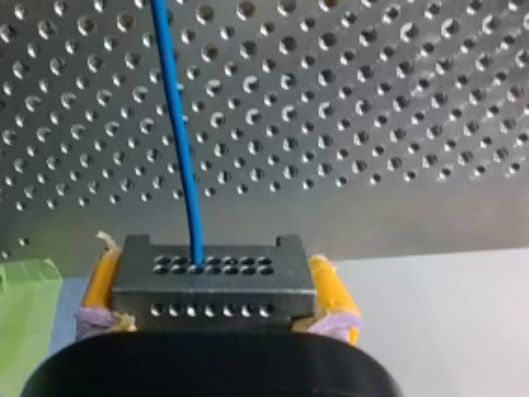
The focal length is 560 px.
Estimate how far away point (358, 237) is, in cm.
36.7
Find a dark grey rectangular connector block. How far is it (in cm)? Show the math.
Position in the image: (246, 291)
Edges: (114, 282), (312, 284)
Apparent span = sqrt((312 - 114)**2 + (284 - 282)**2) = 198 px
Actual span ~ 4.0 cm
Depth = focal length * actual span / apparent span = 560 * 4.0 / 198 = 11.3 cm
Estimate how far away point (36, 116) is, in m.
0.314
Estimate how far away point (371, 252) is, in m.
0.375
